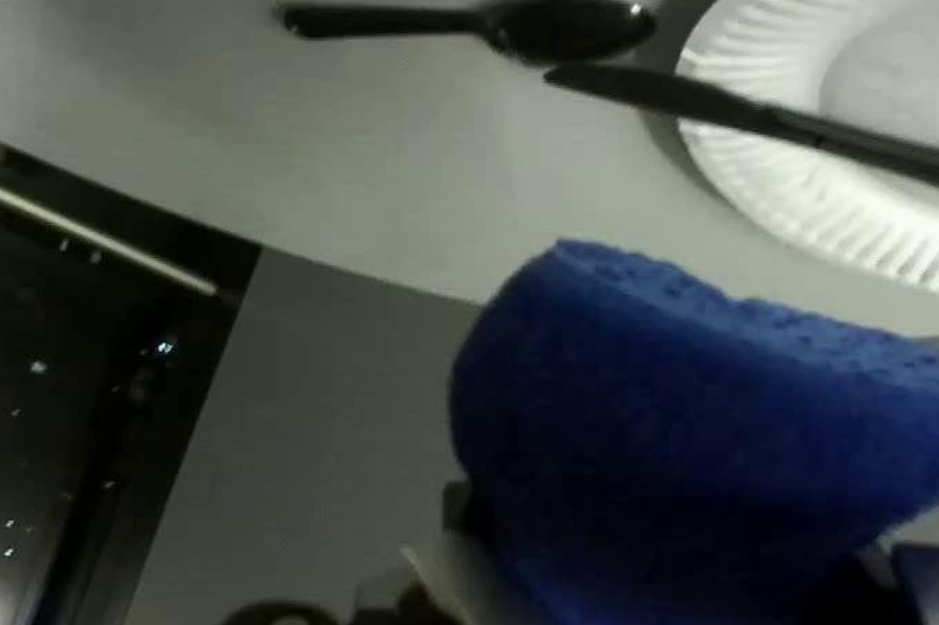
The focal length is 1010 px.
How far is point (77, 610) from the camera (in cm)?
204.5
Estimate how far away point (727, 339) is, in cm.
11.8
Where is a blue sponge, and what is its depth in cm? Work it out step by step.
Position in the image: (705, 433)
Edge pixels: (491, 303), (832, 566)
Apparent size = √((832 − 491)² + (566 − 303)²) = 431 px
Physical size ≈ 5.6 cm
Depth = focal length × physical size / apparent size = 1010 × 5.6 / 431 = 13.1 cm
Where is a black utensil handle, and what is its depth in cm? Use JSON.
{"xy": [315, 21], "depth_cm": 41.8}
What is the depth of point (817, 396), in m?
0.12
